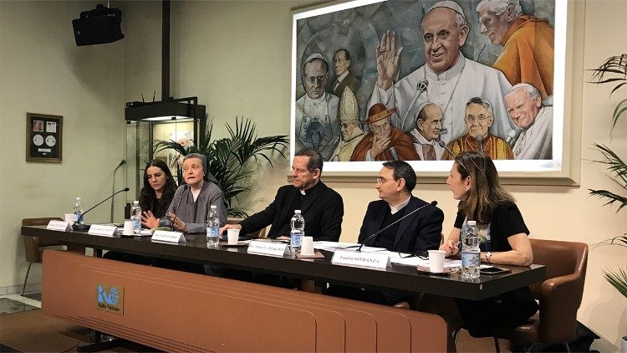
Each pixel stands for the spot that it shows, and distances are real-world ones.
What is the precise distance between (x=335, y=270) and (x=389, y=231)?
0.83 metres

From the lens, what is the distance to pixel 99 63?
660 centimetres

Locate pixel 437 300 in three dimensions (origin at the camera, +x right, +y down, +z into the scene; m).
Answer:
(0.60, 0.60, 2.71)

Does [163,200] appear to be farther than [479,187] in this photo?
Yes

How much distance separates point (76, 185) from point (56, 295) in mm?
2963

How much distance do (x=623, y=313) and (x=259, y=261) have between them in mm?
2454

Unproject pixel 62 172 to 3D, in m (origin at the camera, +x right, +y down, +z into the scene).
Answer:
(-2.78, -0.04, 6.18)

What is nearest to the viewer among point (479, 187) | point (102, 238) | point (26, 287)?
point (479, 187)

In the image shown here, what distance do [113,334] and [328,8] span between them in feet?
10.5

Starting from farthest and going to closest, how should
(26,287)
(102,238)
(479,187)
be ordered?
(26,287)
(102,238)
(479,187)

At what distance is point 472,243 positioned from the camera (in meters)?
2.15

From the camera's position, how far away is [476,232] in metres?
2.29

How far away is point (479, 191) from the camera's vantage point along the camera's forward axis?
266 centimetres

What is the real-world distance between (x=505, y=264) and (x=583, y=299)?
1608 millimetres

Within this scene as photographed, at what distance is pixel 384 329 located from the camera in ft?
6.94

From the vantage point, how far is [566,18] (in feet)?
12.0

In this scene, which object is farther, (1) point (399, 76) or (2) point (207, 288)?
(1) point (399, 76)

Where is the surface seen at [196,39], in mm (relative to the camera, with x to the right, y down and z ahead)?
(-1278, -1497, 6125)

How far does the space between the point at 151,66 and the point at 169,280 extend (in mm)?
4223

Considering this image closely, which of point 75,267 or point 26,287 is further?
point 26,287

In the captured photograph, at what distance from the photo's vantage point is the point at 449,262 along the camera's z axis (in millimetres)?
2383

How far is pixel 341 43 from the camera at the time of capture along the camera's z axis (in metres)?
4.81

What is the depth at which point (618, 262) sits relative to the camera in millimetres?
3520
